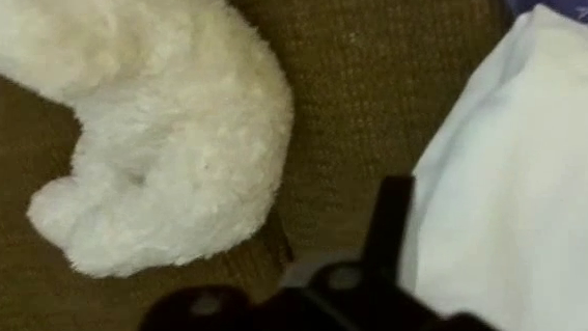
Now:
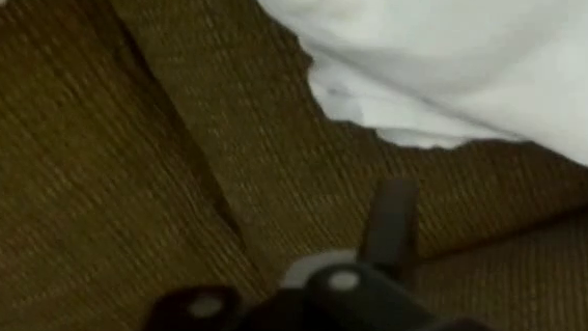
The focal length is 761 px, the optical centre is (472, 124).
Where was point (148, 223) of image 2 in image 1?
out of view
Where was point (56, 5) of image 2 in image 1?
hidden
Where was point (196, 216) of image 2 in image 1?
out of view
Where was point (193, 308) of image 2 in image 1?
on the gripper
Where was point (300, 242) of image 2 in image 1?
out of view
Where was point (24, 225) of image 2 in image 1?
out of view
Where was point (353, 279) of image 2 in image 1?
on the gripper
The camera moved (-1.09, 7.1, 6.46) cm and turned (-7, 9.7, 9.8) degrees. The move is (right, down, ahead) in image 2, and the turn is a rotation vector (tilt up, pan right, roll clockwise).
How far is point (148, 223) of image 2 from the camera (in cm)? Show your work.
In image 1: out of view, so can't triangulate
Estimated depth ≈ 32.2 cm
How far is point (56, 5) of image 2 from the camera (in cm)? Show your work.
In image 1: hidden, so can't triangulate
Estimated depth ≈ 27.3 cm
